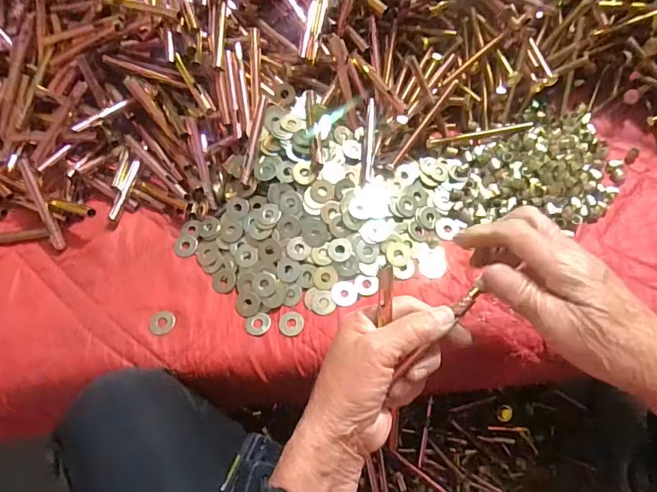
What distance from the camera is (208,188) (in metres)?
0.443

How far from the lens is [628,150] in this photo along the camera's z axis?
1.467 ft

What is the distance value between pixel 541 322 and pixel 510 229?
62 millimetres

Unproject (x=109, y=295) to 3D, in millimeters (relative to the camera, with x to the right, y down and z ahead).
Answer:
(-197, 45, 414)

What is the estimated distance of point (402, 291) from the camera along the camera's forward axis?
1.326ft

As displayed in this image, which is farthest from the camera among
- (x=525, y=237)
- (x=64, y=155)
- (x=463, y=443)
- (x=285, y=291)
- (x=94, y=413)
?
(x=463, y=443)

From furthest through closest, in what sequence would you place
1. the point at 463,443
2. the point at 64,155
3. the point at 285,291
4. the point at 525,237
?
the point at 463,443
the point at 64,155
the point at 285,291
the point at 525,237

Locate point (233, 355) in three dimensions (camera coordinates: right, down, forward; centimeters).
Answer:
(-8.0, 9.3, 38.8)

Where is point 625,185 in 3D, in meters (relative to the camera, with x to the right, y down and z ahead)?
(0.280, -0.057, 0.433)

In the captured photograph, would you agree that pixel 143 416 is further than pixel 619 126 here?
No

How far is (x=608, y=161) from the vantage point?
17.50 inches

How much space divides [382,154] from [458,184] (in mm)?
79

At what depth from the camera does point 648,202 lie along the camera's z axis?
42.1cm

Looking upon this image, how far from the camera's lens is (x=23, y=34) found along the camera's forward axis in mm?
464

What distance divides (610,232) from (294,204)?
0.287 meters

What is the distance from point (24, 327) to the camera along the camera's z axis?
404 millimetres

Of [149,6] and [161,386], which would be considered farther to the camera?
[149,6]

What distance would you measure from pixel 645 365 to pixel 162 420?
0.321 meters

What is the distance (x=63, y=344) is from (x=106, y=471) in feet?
0.392

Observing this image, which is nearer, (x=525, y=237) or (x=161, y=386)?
(x=525, y=237)

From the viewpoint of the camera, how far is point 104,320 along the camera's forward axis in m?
0.402

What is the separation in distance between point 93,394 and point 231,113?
0.895 feet

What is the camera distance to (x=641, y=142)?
45.1 cm
